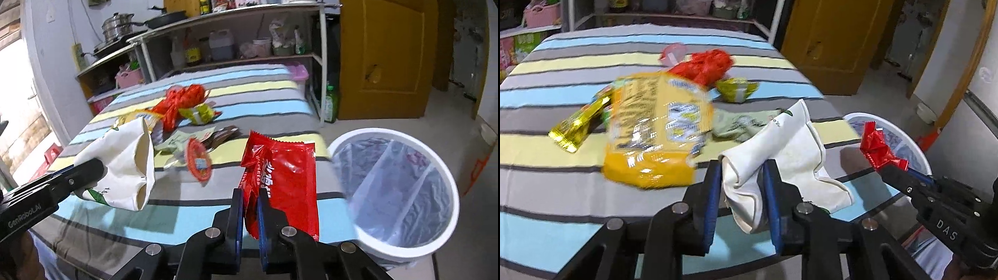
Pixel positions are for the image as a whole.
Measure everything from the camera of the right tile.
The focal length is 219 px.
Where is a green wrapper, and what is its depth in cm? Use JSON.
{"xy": [738, 89], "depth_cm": 27.8}
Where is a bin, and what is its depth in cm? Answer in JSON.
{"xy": [921, 157], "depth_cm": 34.8}
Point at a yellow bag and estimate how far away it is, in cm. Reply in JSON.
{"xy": [656, 129], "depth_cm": 17.8}
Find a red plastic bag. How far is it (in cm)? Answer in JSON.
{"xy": [705, 68], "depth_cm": 28.0}
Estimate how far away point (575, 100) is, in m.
0.23
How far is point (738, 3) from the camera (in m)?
1.17
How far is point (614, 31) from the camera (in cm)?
41.9
